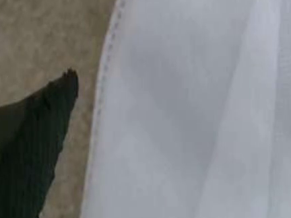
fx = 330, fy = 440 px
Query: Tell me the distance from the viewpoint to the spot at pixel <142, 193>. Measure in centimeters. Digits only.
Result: 14.6
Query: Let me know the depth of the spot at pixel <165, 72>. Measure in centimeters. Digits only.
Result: 13.9
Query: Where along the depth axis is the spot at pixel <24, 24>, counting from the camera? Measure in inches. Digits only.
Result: 6.2
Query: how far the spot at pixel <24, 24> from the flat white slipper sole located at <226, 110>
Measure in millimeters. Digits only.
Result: 98
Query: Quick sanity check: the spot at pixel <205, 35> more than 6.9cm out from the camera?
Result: yes
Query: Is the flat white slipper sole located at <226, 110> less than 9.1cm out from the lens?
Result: no
